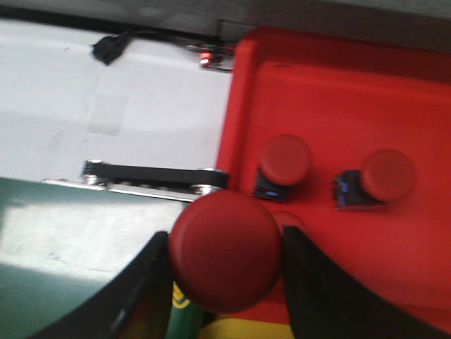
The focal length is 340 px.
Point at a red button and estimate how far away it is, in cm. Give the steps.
Pixel: (226, 240)
Edge pixels: (212, 193), (241, 310)
Span in pixels = √((241 − 212)² + (310 − 193)²) = 121 px
Real span ≈ 3.6 cm
Depth = focal length × real span / span in pixels = 340 × 3.6 / 121 = 10.1 cm
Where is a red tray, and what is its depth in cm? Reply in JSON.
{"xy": [356, 98], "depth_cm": 34.9}
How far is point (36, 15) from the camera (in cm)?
37.2
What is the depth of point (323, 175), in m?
0.322
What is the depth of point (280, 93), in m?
0.350
